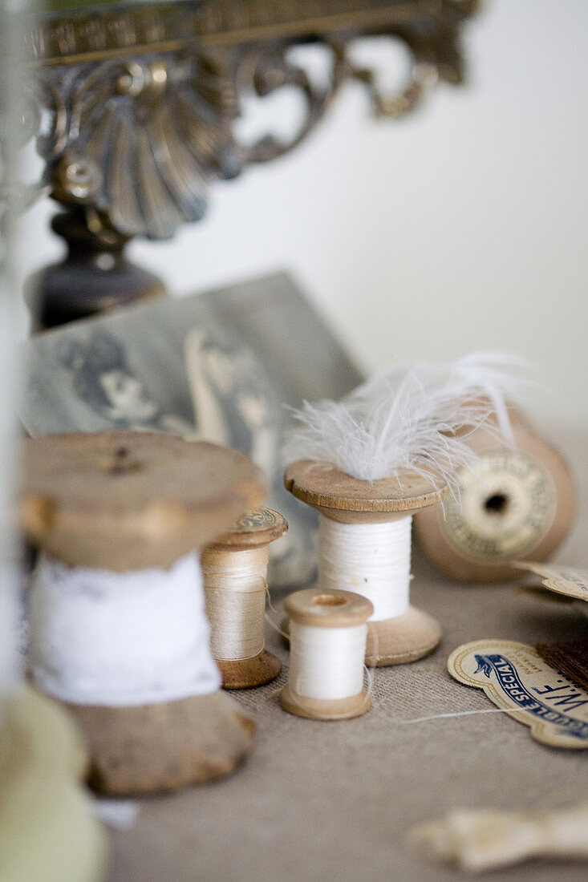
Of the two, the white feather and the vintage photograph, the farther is the vintage photograph.
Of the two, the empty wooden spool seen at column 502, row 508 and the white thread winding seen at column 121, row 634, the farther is the empty wooden spool.
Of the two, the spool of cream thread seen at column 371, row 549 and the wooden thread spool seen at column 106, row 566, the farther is the spool of cream thread.
